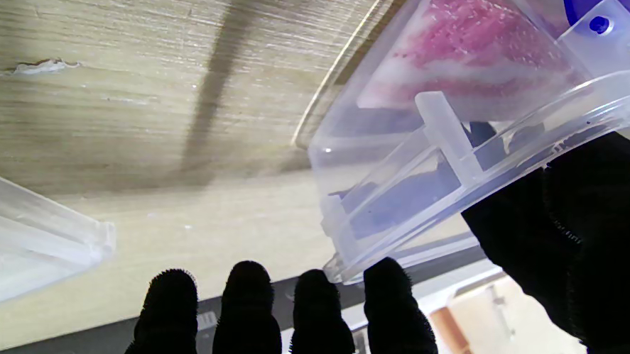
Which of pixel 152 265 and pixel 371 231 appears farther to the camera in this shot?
pixel 152 265

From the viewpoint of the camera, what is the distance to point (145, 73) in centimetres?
12.0

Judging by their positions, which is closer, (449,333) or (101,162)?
(101,162)

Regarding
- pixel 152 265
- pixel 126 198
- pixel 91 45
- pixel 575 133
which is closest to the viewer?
pixel 575 133

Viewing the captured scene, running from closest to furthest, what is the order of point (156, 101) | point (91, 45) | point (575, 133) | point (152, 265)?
point (575, 133), point (91, 45), point (156, 101), point (152, 265)

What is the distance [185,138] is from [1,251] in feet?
0.336

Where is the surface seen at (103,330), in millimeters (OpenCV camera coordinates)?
(-213, 156, 411)

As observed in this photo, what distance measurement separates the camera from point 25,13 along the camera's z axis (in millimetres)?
92

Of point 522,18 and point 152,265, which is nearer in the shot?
point 522,18

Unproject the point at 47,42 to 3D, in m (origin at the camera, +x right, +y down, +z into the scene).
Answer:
(-0.066, -0.034, 0.101)

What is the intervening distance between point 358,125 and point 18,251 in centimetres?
16.5

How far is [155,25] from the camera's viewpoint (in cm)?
10.5

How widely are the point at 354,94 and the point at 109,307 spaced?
0.329 metres

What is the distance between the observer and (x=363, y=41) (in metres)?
0.128

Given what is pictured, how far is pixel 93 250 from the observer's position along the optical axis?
0.657ft

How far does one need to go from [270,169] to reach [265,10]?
10.5 centimetres

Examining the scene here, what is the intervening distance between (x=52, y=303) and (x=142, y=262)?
0.255ft

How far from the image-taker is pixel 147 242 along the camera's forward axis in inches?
9.66

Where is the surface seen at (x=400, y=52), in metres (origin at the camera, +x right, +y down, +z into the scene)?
(0.027, -0.039, 0.120)

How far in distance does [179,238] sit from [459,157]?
216 mm

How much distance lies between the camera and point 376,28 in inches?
4.93

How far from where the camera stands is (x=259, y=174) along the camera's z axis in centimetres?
20.8

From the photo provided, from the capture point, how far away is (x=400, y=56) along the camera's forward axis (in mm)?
120
